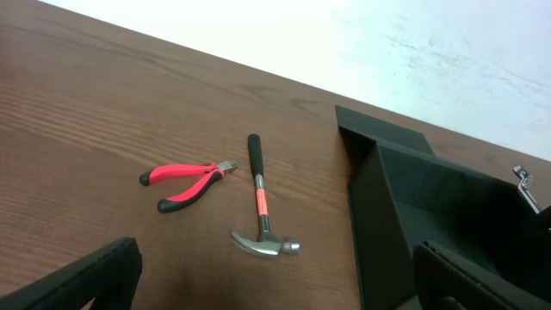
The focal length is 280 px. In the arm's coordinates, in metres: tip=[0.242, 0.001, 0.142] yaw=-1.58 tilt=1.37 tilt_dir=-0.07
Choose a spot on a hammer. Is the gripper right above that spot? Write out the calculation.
Hammer: pixel (270, 245)
Where the gripper would land: below the image
Gap right in the image ≈ 0.038 m
Gap up in the image ≈ 0.102 m
Image right, in the arm's axes = (cos(yaw), sin(yaw)) = (cos(-1.58), sin(-1.58)) = (-0.009, -1.000)
Image up, in the arm's axes = (-sin(yaw), cos(yaw)) = (1.000, -0.009)
Move = gap right · image right + gap up · image up = 0.038 · (-0.009, -1.000) + 0.102 · (1.000, -0.009) = (0.102, -0.039) m
Goal = tip + move = (0.242, 0.001) + (0.102, -0.039) = (0.344, -0.038) m
Length of the move = √(0.102² + (-0.039)²) = 0.109 m
Lined up (within 0.02 m)? 0.109 ≥ 0.02, so no
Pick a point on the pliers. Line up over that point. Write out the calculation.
Pliers: pixel (213, 170)
Where the gripper would land: below the image
Gap right in the image ≈ -0.033 m
Gap up in the image ≈ 0.184 m
Image right, in the arm's axes = (cos(yaw), sin(yaw)) = (cos(-1.58), sin(-1.58)) = (-0.009, -1.000)
Image up, in the arm's axes = (-sin(yaw), cos(yaw)) = (1.000, -0.009)
Move = gap right · image right + gap up · image up = -0.033 · (-0.009, -1.000) + 0.184 · (1.000, -0.009) = (0.184, 0.031) m
Goal = tip + move = (0.242, 0.001) + (0.184, 0.031) = (0.426, 0.032) m
Length of the move = √(0.184² + 0.031²) = 0.187 m
Already lined up (within 0.02 m)? 0.187 ≥ 0.02, so no
